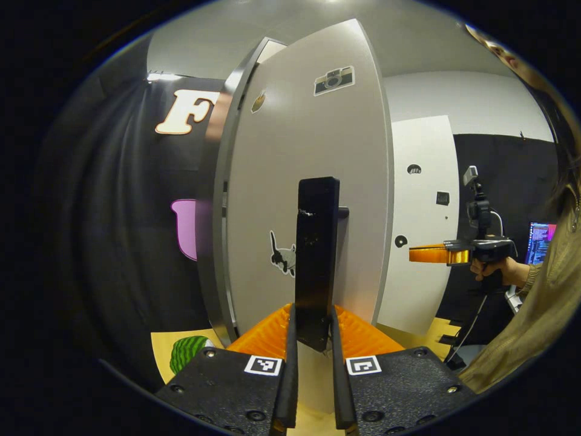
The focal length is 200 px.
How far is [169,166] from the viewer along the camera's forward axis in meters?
0.54

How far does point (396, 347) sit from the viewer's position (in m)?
0.07

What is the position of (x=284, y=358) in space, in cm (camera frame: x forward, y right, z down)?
(7.1, -0.6, 7.7)

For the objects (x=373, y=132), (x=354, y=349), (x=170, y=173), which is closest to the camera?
(x=354, y=349)

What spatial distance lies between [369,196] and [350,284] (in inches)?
2.64

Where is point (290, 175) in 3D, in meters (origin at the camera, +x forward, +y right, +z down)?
(0.154, 0.000, -0.039)

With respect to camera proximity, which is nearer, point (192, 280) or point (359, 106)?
point (359, 106)

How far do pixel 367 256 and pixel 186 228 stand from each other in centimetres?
63.4

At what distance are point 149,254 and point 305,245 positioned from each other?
2.148 ft

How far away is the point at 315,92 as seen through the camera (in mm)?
133

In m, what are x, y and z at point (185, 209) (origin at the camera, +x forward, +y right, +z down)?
(0.590, -0.359, -0.032)

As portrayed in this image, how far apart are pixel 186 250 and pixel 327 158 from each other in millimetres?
635

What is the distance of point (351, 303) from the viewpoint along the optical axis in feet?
0.39

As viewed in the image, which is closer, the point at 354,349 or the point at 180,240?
the point at 354,349

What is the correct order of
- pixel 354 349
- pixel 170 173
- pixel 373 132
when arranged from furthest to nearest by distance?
1. pixel 170 173
2. pixel 373 132
3. pixel 354 349

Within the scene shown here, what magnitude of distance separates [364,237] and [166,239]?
65.3cm

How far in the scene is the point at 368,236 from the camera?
0.364 feet

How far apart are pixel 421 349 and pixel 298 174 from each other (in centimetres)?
15.3

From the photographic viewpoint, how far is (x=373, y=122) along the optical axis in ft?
0.33

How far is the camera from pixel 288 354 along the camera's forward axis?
0.07 m

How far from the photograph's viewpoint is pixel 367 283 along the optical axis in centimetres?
11.1

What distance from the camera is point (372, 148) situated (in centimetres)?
10.5

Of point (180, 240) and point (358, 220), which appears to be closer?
point (358, 220)
